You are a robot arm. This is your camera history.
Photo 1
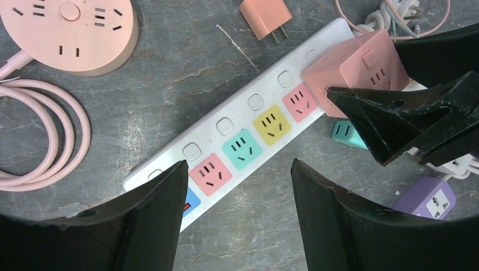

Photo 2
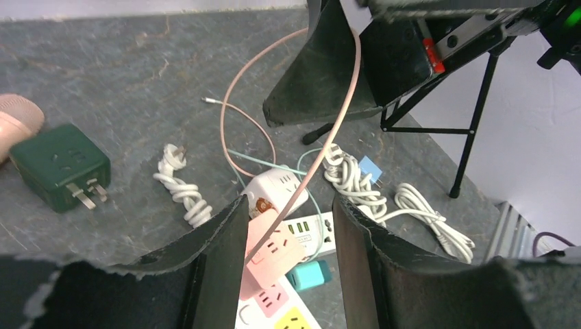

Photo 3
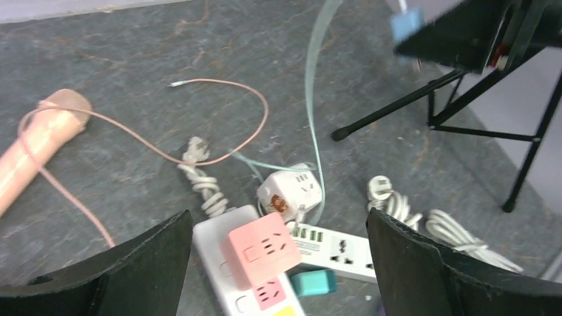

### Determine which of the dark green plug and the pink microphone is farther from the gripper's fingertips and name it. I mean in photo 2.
the pink microphone

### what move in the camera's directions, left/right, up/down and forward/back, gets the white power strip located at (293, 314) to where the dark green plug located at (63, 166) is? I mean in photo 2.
left: 206mm, up: 159mm, back: 52mm

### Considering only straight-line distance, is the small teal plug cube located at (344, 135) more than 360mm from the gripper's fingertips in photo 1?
no

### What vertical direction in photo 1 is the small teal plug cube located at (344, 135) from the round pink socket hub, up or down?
down

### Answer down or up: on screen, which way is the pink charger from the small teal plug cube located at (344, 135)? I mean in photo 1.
up

